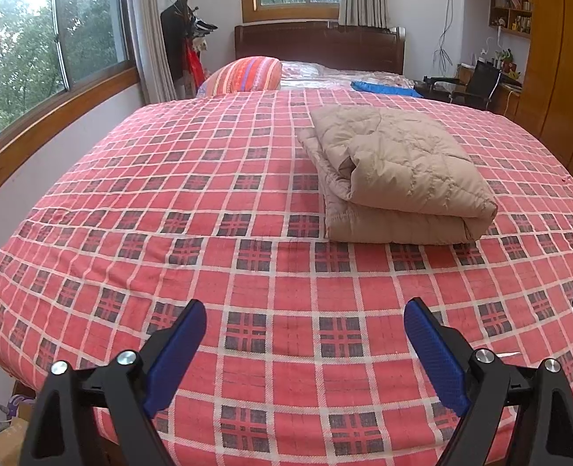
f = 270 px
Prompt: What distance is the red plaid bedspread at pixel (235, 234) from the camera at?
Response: 31.2 cm.

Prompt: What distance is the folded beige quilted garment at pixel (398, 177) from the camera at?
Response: 23.0 cm.

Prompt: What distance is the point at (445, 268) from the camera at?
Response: 25.6 cm.

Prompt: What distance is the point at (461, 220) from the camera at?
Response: 25.3 cm.

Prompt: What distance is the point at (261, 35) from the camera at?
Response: 216.2 cm.

